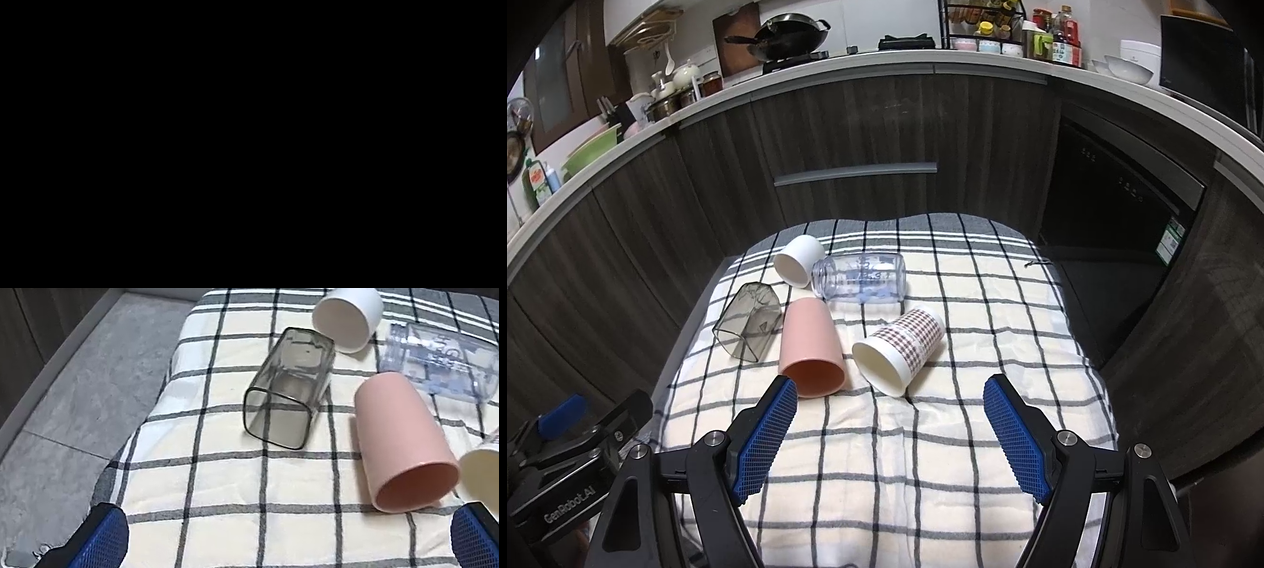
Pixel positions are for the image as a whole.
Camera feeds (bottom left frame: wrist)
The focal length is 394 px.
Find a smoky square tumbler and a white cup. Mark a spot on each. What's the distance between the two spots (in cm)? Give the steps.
Smoky square tumbler: at (290, 392), depth ≈ 30.7 cm
White cup: at (349, 316), depth ≈ 40.5 cm
Offset in the image plane ≈ 10.2 cm
Depth offset = 40.5 − 30.7 = 9.8 cm
Total distance = √(offset in the image plane² + depth offset²) = √(10.2² + 9.8²) = 14.1 cm
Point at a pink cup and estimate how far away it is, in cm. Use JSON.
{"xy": [399, 446], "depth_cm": 28.5}
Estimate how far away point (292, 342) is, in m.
0.349
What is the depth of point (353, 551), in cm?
28.9
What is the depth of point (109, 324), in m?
1.165
